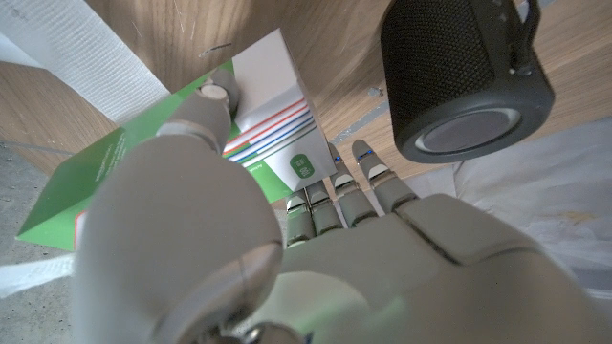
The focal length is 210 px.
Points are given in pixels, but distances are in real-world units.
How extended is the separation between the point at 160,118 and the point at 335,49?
0.152m

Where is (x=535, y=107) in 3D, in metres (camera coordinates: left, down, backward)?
(-0.114, -0.031, -0.104)

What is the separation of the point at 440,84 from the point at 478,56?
19 millimetres

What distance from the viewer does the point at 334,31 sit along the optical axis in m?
0.178

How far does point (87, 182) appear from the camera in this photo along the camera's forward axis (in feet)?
0.452

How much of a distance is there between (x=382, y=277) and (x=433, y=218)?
26mm

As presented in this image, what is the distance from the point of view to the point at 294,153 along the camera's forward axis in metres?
0.122

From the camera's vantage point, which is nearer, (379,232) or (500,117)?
(379,232)

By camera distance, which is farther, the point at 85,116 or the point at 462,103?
the point at 85,116

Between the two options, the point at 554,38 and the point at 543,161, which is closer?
the point at 554,38

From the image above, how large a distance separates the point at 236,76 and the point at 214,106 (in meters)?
0.038

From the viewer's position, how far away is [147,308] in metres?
0.035

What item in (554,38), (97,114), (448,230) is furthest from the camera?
(97,114)

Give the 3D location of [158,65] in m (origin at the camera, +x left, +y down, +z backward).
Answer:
(0.143, -0.103, -0.213)

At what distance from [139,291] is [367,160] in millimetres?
125

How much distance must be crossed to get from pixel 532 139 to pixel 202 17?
47.0 cm

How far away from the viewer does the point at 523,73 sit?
0.328 feet

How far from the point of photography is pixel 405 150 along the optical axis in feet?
0.489

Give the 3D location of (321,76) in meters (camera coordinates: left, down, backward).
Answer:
(-0.021, -0.097, -0.223)

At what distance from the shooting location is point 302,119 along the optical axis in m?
0.108

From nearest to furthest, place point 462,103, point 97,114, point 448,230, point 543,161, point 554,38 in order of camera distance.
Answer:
1. point 448,230
2. point 462,103
3. point 554,38
4. point 97,114
5. point 543,161

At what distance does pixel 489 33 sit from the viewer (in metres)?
0.108

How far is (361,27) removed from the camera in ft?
0.575
